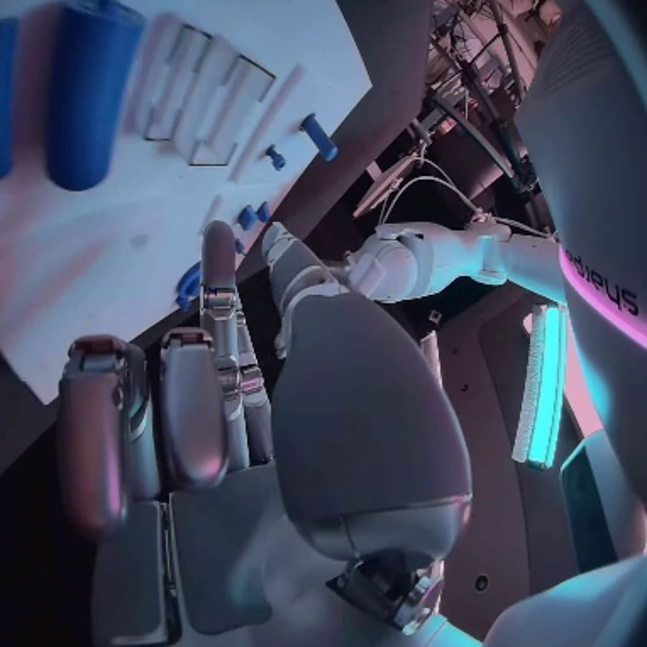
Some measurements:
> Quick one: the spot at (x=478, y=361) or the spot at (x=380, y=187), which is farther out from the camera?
The spot at (x=478, y=361)
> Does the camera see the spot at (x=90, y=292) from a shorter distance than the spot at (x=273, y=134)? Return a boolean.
True
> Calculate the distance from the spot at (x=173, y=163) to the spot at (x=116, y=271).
Approx. 94 millimetres
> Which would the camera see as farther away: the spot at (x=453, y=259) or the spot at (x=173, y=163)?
The spot at (x=453, y=259)
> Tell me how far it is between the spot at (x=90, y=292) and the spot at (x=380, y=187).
Approx. 1706 millimetres
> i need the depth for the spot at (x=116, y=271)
Approx. 142 millimetres
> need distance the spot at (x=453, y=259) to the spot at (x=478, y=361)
Approx. 2156 millimetres
